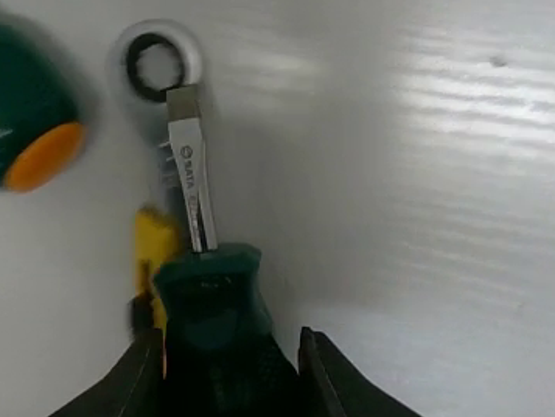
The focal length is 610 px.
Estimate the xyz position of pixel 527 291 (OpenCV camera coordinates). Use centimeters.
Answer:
(6.2, 2.1, 15.5)

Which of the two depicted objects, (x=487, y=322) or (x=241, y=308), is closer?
(x=241, y=308)

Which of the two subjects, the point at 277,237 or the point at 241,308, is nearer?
the point at 241,308

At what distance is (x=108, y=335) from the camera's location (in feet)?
0.55

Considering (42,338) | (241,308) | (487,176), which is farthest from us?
(42,338)

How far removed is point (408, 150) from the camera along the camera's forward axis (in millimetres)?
149

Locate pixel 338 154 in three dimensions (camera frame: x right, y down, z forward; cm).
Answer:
(1.4, -1.3, 15.0)

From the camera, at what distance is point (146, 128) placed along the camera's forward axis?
0.501ft

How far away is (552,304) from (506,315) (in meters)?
0.01

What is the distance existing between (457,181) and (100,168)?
89 mm

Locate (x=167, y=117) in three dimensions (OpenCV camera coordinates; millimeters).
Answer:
(-27, -22, 151)

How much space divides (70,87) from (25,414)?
0.10 m

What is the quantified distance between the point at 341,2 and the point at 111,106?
0.197 ft

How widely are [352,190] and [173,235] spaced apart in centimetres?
4.6

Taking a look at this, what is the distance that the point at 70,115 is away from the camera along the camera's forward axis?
0.447 ft

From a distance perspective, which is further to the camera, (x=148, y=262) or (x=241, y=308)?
(x=148, y=262)

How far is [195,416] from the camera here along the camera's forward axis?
12.2cm

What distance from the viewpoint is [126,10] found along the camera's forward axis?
146 millimetres

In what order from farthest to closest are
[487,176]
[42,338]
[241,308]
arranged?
[42,338]
[487,176]
[241,308]

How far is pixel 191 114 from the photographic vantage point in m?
0.14

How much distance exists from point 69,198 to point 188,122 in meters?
0.04

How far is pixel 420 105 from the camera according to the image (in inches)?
5.74

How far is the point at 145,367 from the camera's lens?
11.2 cm
